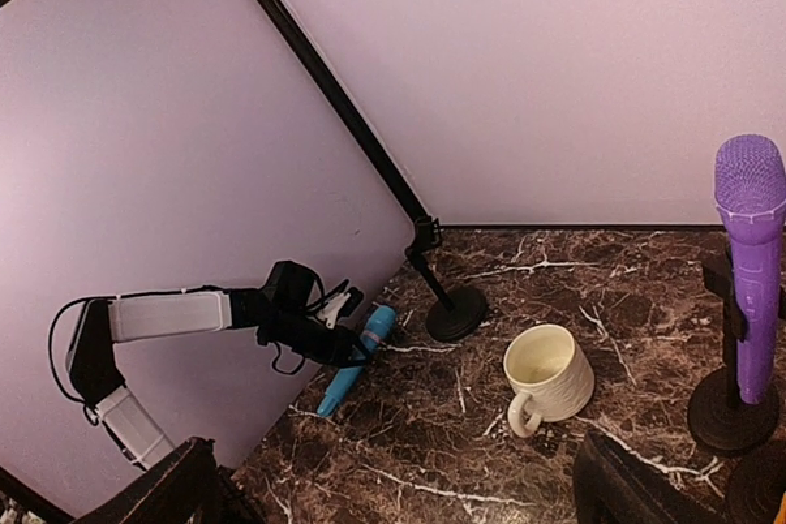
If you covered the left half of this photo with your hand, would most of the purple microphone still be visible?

Yes.

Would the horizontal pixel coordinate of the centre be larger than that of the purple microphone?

No.

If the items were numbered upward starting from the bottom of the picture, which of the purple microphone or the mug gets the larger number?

The purple microphone.

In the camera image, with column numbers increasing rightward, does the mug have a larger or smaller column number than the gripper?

Larger.

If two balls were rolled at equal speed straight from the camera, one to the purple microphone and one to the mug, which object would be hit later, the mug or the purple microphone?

The mug.

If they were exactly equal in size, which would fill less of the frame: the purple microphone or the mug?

The mug.

